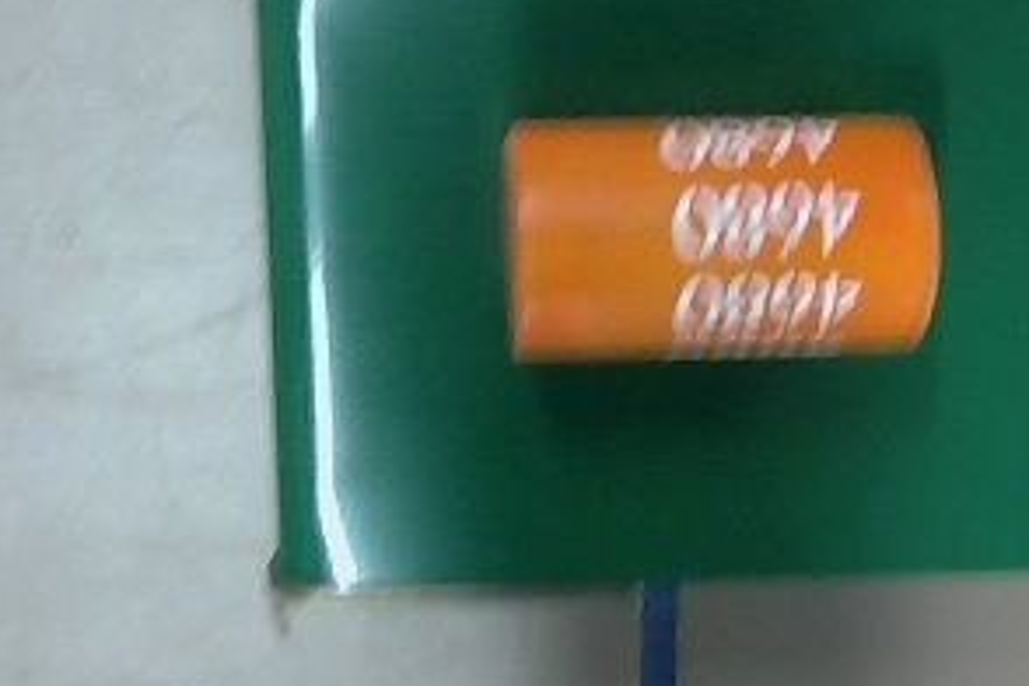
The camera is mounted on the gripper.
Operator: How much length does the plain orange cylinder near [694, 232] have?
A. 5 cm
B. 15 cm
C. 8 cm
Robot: C
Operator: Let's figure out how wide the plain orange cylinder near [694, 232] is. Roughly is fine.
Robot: 5 cm
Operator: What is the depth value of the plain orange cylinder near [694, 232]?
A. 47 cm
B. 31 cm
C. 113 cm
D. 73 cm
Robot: B
